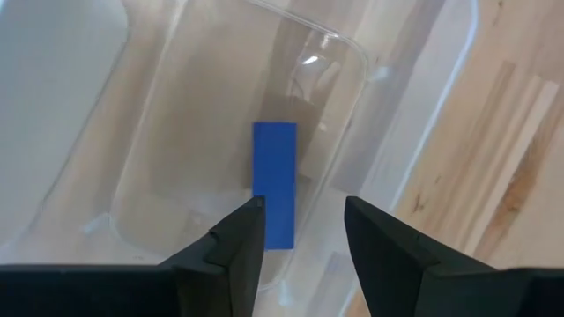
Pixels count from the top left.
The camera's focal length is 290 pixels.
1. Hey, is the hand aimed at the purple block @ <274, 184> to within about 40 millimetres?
yes
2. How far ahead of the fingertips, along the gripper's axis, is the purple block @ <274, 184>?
Around 5.4 centimetres to go.
